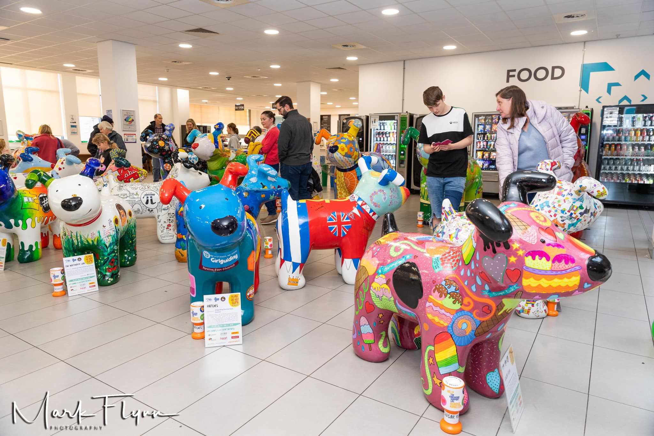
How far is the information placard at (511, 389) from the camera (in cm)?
188.8
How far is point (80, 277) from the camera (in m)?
3.37
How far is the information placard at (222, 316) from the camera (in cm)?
257.4
